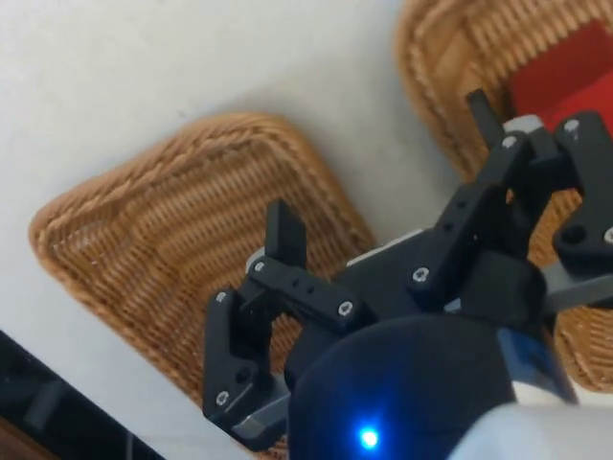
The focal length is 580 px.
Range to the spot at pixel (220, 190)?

approximately 15.1in

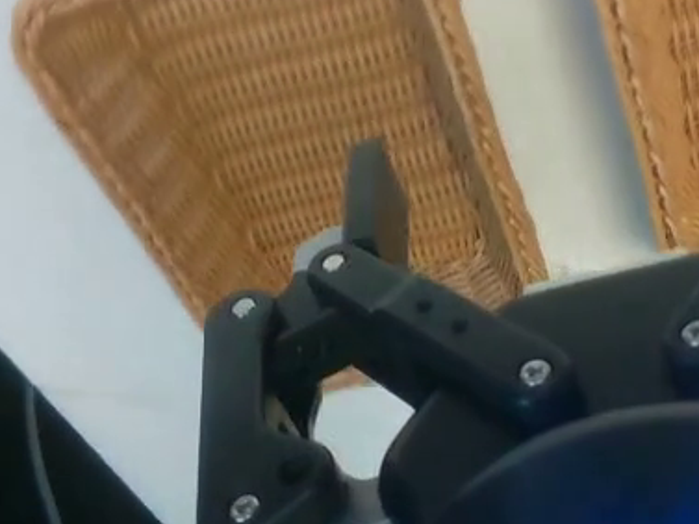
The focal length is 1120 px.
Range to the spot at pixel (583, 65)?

approximately 22.9in

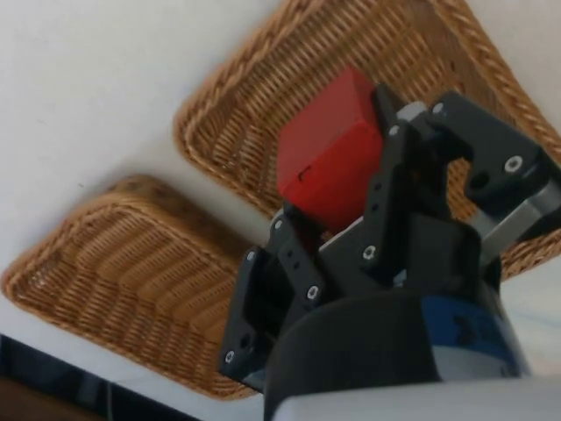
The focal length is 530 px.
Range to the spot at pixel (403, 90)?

approximately 14.9in

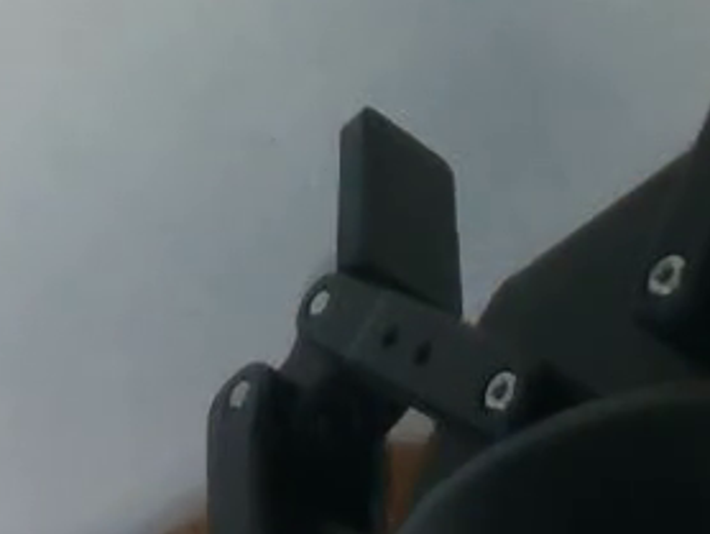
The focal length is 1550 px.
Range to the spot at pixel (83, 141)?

approximately 16.6in

